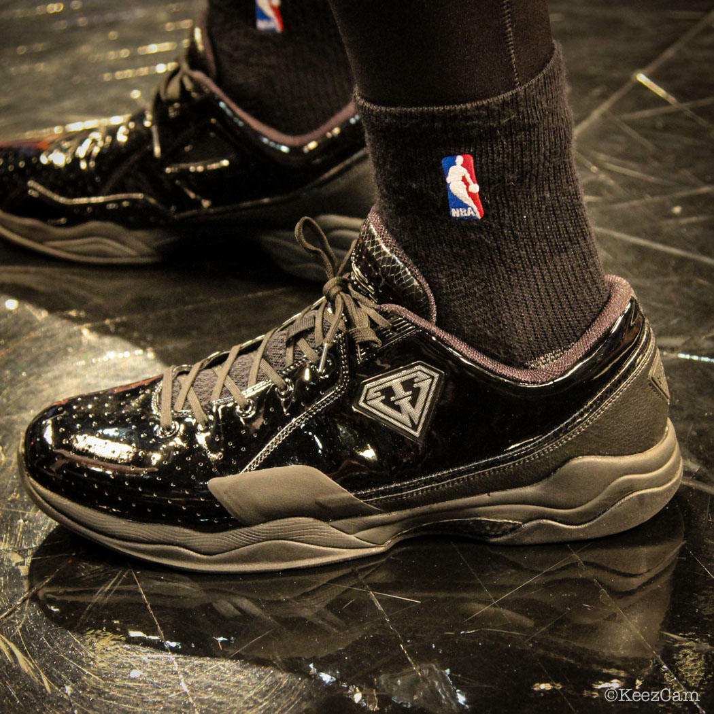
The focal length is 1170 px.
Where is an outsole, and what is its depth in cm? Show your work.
Pixel: (383, 528)
Opposite edges: (54, 517), (673, 493)
Size in the image = √((673 − 54)² + (517 − 493)²) = 619 px
True size ≈ 31.9 cm
Depth = focal length × true size / size in the image = 1170 × 31.9 / 619 = 60.3 cm
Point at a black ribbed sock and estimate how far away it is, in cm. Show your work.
Pixel: (518, 227)
Opposite edges: (447, 107), (553, 355)
Size in the image = √((553 − 447)² + (355 − 107)²) = 270 px
True size ≈ 12.9 cm
Depth = focal length × true size / size in the image = 1170 × 12.9 / 270 = 55.9 cm
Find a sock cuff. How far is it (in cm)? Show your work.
Pixel: (482, 109)
Opposite edges: (366, 120), (562, 88)
Size in the image = √((562 − 366)² + (120 − 88)²) = 199 px
True size ≈ 8.9 cm
Depth = focal length × true size / size in the image = 1170 × 8.9 / 199 = 52.3 cm
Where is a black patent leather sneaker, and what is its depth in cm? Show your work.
Pixel: (365, 433)
Opposite edges: (25, 468), (665, 409)
Size in the image = √((665 − 25)² + (468 − 409)²) = 643 px
True size ≈ 32.5 cm
Depth = focal length × true size / size in the image = 1170 × 32.5 / 643 = 59.1 cm
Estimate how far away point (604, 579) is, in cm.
58.6
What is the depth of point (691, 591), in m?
0.577
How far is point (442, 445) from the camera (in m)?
0.585
